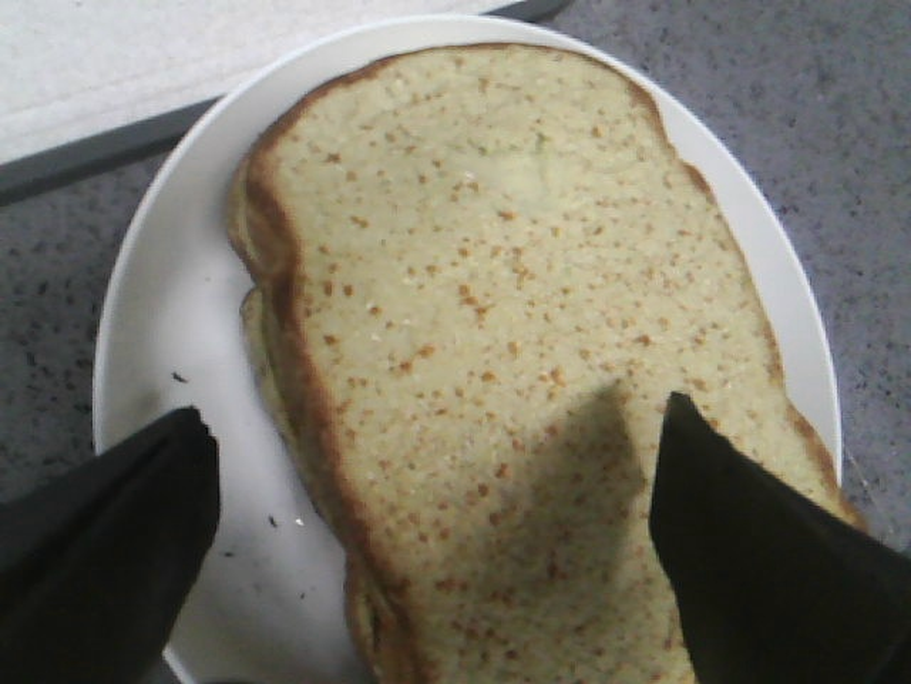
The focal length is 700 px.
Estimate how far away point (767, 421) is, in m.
0.157
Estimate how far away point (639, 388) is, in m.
0.145
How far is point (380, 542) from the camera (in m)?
0.124
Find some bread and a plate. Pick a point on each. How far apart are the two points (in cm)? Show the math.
Bread: at (491, 262), depth ≈ 13.8 cm
Plate: at (261, 620), depth ≈ 13.6 cm
Difference across the image ≈ 8.2 cm
Depth difference = 13.8 - 13.6 = 0.2 cm
Straight-line distance = √(difference across the image² + depth difference²) = √(8.2² + 0.2²) = 8.2 cm
